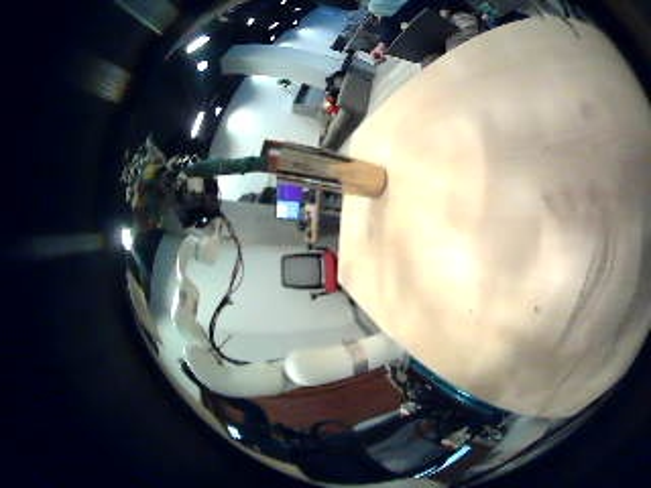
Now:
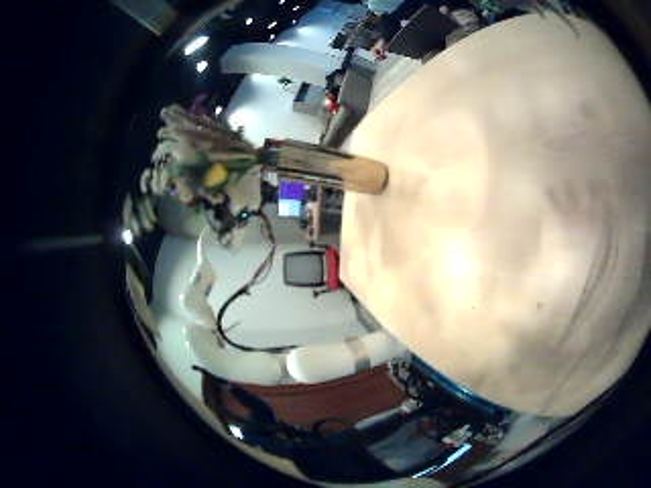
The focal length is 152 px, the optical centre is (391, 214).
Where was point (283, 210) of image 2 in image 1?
[282, 212]
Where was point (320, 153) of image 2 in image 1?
[320, 156]
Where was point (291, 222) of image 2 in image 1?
[290, 224]
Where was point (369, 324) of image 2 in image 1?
[367, 327]
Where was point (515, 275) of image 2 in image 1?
[514, 279]
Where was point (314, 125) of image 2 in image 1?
[313, 127]
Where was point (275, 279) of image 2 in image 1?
[272, 282]
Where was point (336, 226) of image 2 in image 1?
[335, 229]
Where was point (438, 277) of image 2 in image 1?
[437, 281]
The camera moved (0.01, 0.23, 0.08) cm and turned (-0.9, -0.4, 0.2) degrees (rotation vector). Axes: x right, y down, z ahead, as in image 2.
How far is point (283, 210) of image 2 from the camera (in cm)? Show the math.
Match in image 1: (282, 212)
Lens distortion: too large to triangulate
Estimated depth ≈ 176.8 cm
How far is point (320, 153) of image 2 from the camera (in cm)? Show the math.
Match in image 1: (320, 156)
Lens distortion: too large to triangulate
Estimated depth ≈ 31.9 cm
